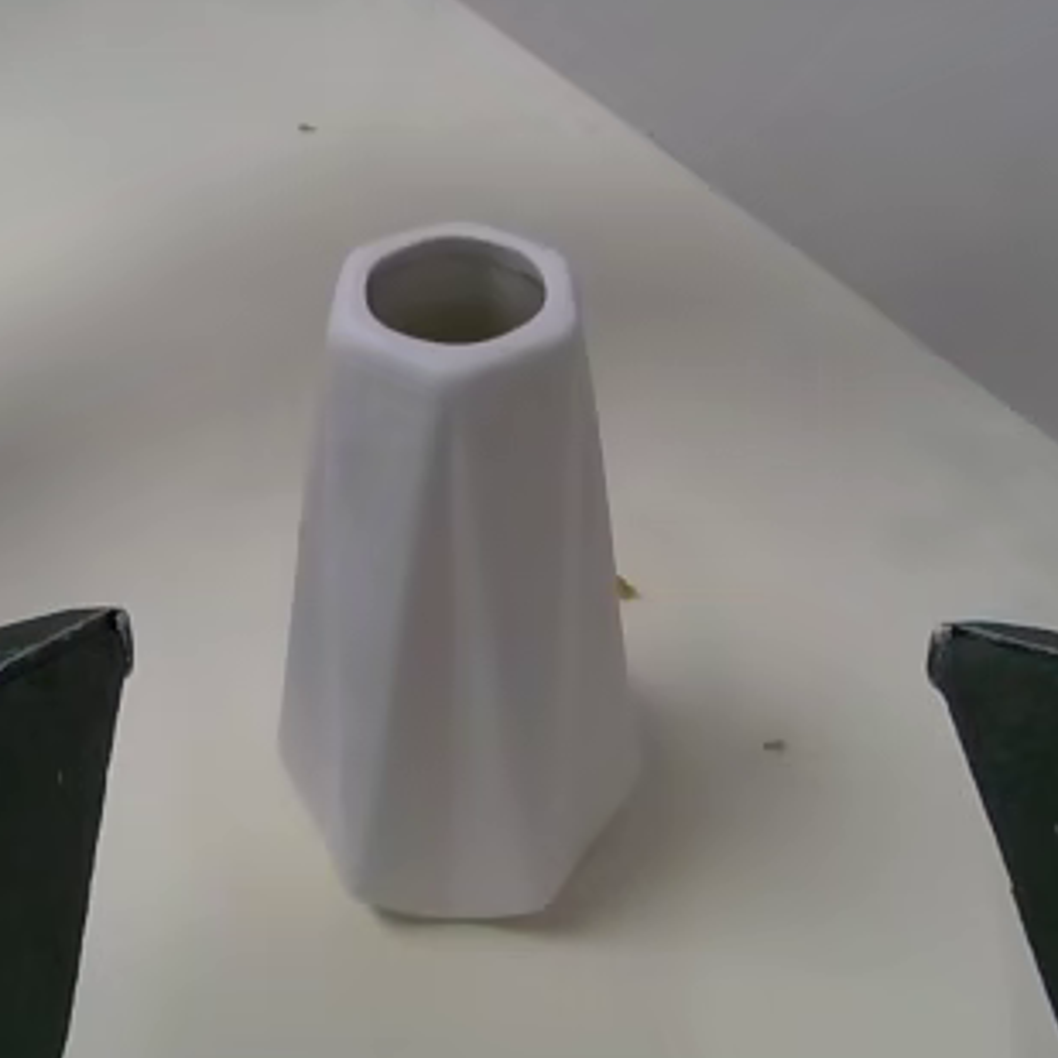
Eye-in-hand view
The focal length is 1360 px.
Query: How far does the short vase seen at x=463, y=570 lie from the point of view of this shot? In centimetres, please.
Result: 23.4 centimetres
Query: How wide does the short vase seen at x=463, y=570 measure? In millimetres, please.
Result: 61 millimetres
